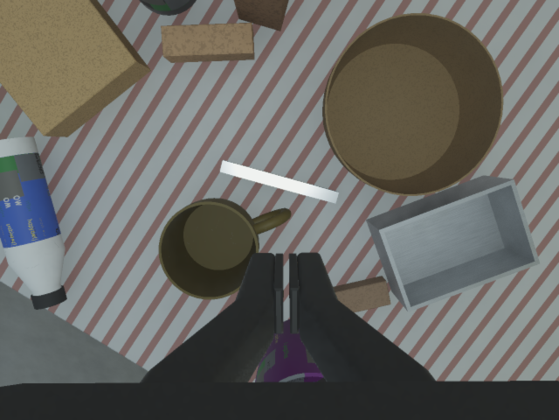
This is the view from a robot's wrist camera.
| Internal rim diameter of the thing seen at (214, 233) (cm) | 8.2 |
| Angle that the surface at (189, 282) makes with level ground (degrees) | 88 |
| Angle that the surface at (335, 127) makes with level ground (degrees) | 0 |
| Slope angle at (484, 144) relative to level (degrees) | 88 |
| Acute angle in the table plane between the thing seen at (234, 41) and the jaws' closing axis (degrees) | 1 |
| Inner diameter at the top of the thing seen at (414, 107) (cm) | 14.6 |
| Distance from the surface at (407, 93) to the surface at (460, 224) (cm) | 14.3 |
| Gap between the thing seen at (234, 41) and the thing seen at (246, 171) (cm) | 9.6 |
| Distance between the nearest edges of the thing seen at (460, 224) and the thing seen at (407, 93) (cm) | 1.7 |
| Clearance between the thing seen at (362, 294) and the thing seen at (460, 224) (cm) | 0.4 |
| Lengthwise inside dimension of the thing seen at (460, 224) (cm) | 11.9 |
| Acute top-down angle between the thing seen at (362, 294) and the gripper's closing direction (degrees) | 12 |
